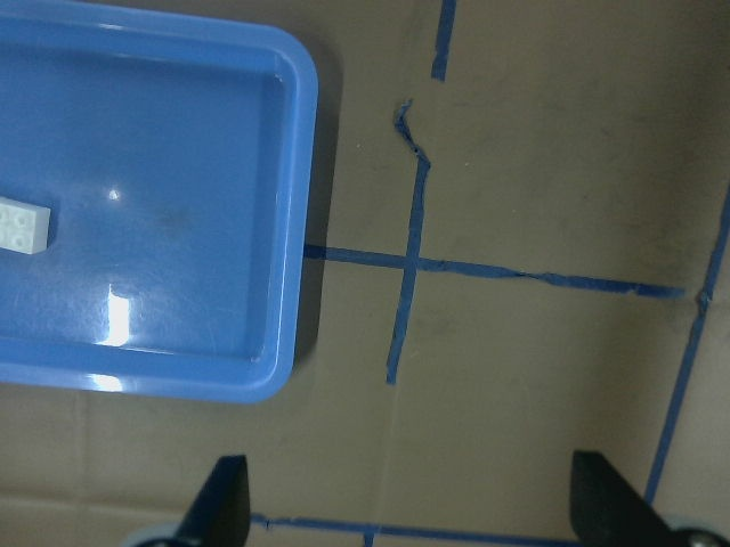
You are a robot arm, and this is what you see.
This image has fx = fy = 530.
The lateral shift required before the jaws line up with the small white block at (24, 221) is twenty-five centimetres left.
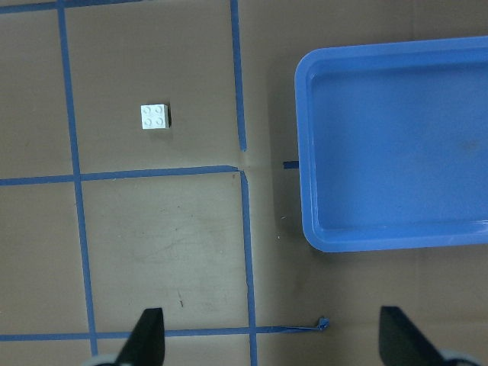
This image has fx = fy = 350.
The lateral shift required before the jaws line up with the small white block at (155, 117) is fourteen centimetres left.
